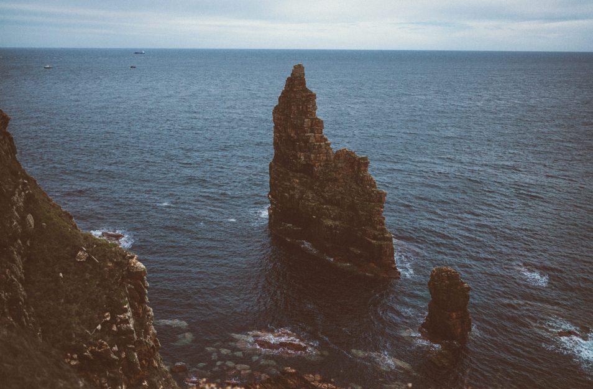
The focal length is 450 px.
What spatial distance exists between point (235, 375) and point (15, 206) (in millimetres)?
29487

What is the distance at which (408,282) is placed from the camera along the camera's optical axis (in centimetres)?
7269

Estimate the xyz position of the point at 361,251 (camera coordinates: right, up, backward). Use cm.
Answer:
(1092, -961, -7612)

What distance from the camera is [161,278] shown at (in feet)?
234

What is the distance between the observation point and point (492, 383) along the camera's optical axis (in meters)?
52.7

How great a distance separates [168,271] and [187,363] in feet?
73.7

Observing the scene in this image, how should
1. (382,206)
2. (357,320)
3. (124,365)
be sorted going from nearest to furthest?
(124,365) < (357,320) < (382,206)

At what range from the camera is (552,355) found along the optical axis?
5672cm

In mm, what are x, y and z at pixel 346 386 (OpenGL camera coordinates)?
(5724, -21899, -51812)

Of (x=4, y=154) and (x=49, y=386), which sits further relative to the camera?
(x=4, y=154)

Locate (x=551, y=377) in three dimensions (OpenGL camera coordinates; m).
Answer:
(29.99, -21.53, -53.38)

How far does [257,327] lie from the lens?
61.2 meters

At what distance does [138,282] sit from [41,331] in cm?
803

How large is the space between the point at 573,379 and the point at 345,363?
26581 mm

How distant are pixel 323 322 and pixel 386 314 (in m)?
9.51

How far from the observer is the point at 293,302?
2640 inches

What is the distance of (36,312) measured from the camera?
114 ft

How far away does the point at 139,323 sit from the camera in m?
38.9

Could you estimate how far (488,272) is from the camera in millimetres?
75375

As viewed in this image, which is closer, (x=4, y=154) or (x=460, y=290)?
(x=4, y=154)

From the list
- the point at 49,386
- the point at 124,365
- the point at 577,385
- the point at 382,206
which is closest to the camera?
the point at 49,386

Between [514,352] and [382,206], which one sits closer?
[514,352]

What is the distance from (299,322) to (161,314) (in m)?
19.2
